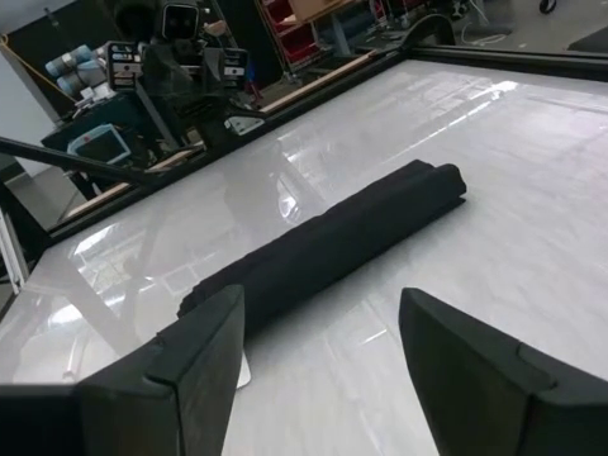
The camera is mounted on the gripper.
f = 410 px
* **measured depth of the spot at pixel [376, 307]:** 30.0 centimetres
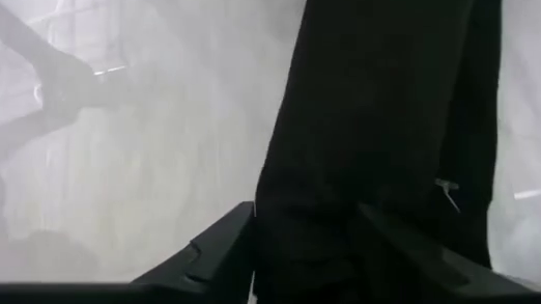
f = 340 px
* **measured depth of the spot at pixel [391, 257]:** 7.8 centimetres
